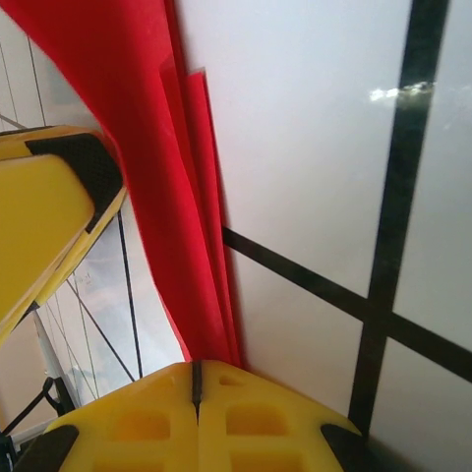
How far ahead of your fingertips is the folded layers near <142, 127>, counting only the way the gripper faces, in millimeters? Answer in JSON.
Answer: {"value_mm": 25}
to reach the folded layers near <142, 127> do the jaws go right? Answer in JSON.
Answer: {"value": false}
